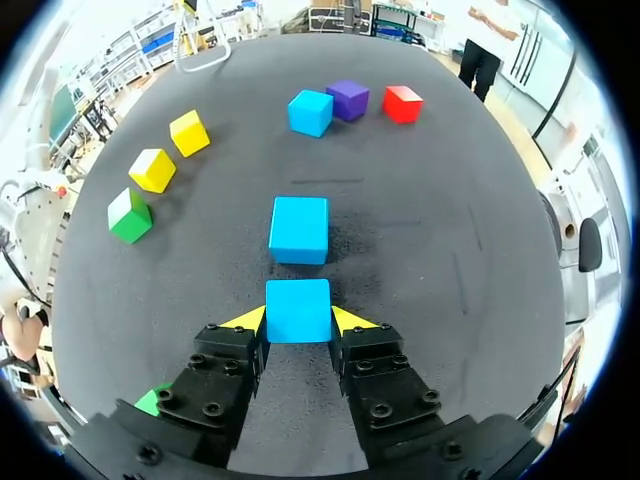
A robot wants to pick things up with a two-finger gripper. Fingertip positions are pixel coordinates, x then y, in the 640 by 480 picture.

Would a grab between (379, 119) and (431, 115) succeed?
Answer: Yes

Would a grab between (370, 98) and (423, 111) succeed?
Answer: Yes

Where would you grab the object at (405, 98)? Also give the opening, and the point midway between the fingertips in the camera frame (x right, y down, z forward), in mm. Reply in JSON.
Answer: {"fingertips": [[382, 113], [423, 113]], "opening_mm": 56, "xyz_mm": [104, -127, 181]}

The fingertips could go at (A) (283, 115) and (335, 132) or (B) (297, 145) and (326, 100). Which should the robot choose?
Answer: A

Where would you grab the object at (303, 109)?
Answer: [[287, 113], [338, 126]]

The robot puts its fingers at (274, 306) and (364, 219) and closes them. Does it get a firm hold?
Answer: No

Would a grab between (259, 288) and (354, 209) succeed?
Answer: Yes

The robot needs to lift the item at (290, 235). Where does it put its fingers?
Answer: [[260, 237], [344, 239]]

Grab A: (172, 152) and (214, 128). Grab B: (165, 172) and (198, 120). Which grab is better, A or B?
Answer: A

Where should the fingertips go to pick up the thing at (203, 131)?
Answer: [[170, 150], [216, 126]]

